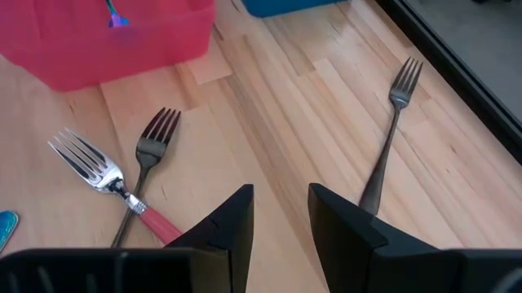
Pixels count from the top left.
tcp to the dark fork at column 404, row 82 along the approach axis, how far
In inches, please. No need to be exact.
9 inches.
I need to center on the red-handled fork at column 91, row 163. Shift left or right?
Left.
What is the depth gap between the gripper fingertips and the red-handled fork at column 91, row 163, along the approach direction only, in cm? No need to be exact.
12 centimetres.
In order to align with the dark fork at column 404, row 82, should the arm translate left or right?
Right.
